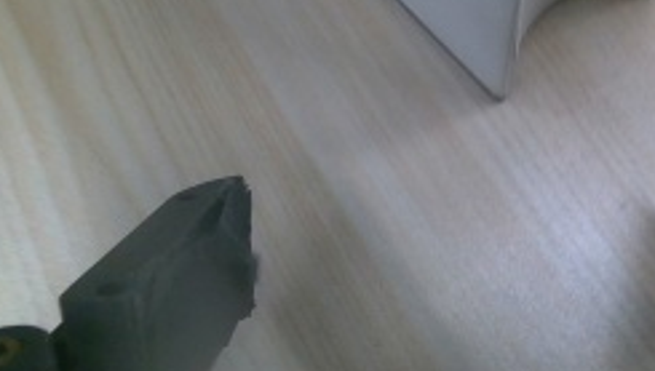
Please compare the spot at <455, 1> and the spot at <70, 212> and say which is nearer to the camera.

spot at <455, 1>

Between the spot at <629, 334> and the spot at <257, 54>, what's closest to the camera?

spot at <629, 334>

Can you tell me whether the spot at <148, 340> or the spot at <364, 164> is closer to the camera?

spot at <148, 340>

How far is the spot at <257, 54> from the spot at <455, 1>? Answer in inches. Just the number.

1.8

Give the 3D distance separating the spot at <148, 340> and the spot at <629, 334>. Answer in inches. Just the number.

3.2

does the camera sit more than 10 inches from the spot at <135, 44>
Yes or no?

no

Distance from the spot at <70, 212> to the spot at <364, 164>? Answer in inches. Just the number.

2.4

